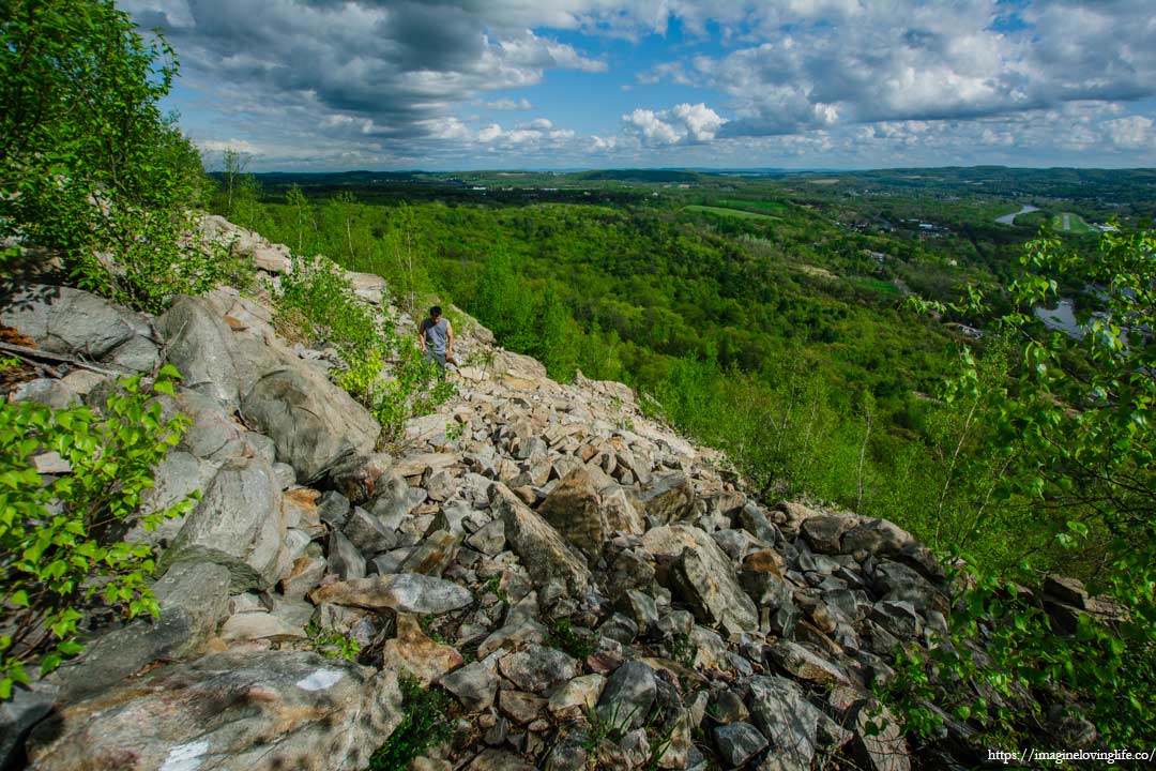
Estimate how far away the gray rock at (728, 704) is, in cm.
443.8
